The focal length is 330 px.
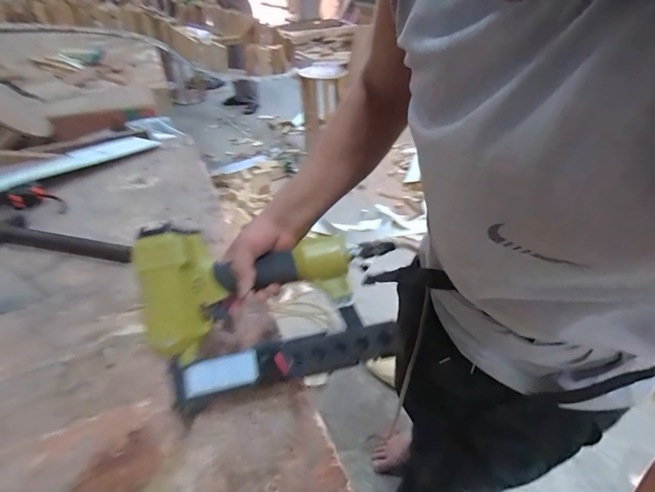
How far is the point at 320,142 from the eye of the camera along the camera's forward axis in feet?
1.427

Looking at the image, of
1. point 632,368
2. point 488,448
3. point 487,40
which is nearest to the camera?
point 487,40

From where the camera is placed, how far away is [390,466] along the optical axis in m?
0.973

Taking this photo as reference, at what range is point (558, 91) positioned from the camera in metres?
0.154

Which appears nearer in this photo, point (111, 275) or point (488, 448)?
point (488, 448)

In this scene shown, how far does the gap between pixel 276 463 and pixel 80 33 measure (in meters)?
2.246

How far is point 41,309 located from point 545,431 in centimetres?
73.3

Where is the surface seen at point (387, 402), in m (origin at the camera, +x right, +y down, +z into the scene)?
(0.202, 0.532, 1.135)

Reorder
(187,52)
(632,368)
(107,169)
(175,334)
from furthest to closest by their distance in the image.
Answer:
(187,52)
(107,169)
(175,334)
(632,368)

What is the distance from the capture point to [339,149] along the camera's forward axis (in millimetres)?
434

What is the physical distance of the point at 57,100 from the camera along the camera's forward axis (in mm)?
1166

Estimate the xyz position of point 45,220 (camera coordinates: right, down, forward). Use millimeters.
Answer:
(-566, -51, 670)

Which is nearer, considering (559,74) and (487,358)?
(559,74)

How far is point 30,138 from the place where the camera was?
97.5 cm

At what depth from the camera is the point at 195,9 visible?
2034mm

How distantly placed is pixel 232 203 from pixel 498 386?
139.0 centimetres

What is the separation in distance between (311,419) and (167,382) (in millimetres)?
194

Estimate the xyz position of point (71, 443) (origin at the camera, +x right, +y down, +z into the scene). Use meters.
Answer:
(-0.294, 0.226, 0.384)

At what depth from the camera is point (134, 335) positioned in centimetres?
48.3

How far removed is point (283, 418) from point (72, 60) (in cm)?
145.6

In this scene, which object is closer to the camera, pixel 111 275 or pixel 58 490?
pixel 58 490

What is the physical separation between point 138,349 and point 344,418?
826 mm

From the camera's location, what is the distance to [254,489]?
35.4 cm
